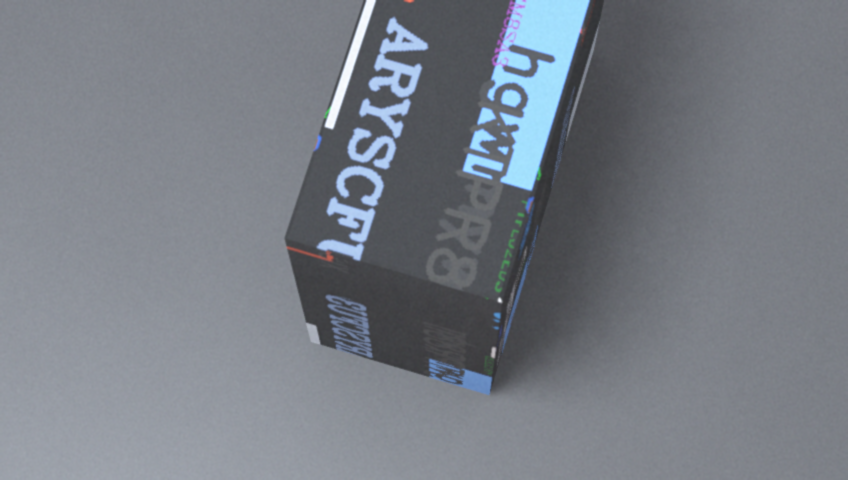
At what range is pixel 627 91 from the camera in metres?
0.52

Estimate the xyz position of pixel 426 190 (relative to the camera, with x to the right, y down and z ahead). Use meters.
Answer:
(0.000, -0.010, 0.419)

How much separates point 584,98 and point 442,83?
10.6 centimetres

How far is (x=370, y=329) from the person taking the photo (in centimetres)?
47.4

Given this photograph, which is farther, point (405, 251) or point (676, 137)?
point (676, 137)

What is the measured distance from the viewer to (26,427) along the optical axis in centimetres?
50.4

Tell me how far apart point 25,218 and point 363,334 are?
9.3cm

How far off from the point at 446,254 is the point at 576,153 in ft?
0.37

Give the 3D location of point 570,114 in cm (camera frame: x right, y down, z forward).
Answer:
(3.3, -2.9, 49.4)

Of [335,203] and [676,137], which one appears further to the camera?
[676,137]

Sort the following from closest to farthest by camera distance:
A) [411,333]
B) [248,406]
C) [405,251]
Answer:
1. [405,251]
2. [411,333]
3. [248,406]

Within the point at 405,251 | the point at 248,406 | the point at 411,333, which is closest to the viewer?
the point at 405,251

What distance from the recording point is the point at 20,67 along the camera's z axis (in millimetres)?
527

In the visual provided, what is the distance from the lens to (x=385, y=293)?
436mm

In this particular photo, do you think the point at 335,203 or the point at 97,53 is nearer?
the point at 335,203

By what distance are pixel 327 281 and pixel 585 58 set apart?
3.35 inches

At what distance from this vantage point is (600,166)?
52.0 centimetres

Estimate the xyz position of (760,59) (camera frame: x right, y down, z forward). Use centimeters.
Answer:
(8.2, -4.4, 52.6)

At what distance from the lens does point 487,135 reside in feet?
1.38

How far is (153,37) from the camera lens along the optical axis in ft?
1.73

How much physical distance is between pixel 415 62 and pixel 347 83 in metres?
0.01

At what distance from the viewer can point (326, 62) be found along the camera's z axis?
527mm

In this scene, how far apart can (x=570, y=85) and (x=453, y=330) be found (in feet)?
0.18
